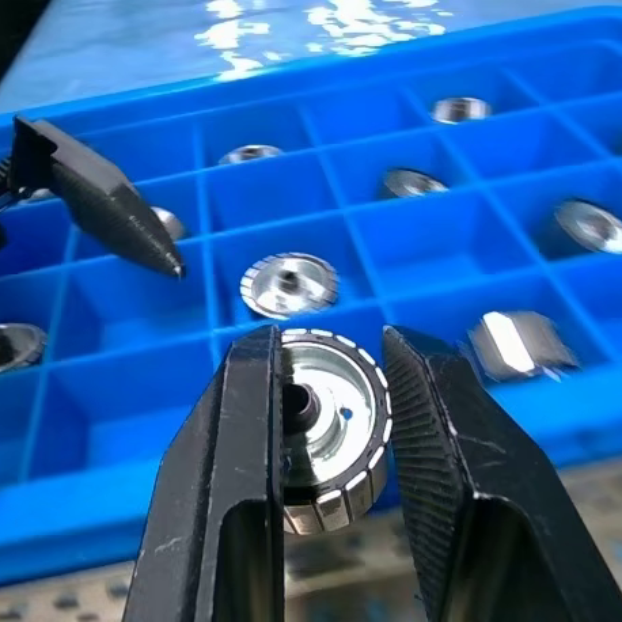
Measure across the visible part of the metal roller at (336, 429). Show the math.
Real size: about 3.6 cm
Edge pixels: (336, 334), (338, 529)
Size in pixels = sqrt((338 - 336)^2 + (529 - 334)^2) = 195 px
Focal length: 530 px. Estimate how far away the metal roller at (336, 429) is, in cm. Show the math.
Depth = focal length * real size / size in pixels = 530 * 3.6 / 195 = 9.8 cm
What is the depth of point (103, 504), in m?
0.120
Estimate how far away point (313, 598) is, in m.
0.145
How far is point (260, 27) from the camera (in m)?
0.490
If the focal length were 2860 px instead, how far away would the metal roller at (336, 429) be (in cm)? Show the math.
Depth = focal length * real size / size in pixels = 2860 * 3.6 / 195 = 52.8 cm
